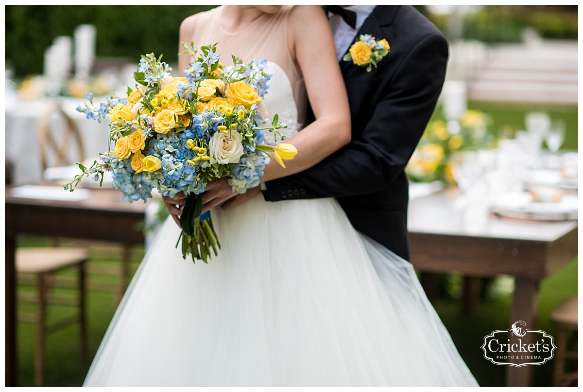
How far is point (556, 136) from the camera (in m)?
4.742
